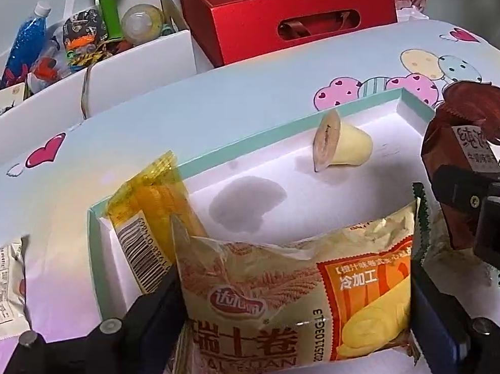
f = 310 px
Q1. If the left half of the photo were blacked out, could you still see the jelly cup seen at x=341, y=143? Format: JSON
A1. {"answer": "yes"}

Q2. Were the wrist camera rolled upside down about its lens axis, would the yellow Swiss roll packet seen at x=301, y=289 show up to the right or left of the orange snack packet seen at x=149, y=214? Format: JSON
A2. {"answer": "left"}

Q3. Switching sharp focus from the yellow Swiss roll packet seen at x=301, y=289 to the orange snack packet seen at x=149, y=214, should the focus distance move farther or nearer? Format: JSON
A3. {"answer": "farther"}

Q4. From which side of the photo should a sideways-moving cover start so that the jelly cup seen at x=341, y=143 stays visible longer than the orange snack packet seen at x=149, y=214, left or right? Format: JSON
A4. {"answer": "left"}

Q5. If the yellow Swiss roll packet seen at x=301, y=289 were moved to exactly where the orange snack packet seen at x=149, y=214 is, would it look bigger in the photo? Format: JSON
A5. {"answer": "no"}

